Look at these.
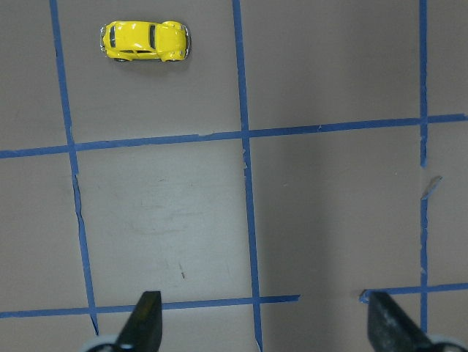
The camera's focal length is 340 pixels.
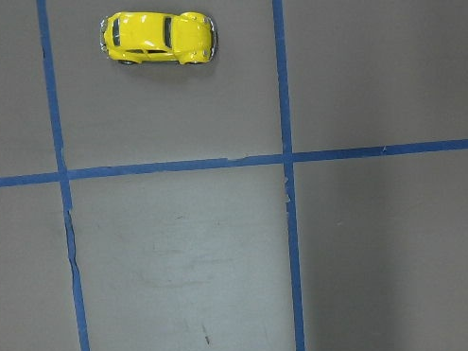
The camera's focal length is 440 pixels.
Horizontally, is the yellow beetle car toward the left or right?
left
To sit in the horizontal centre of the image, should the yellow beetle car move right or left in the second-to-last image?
right
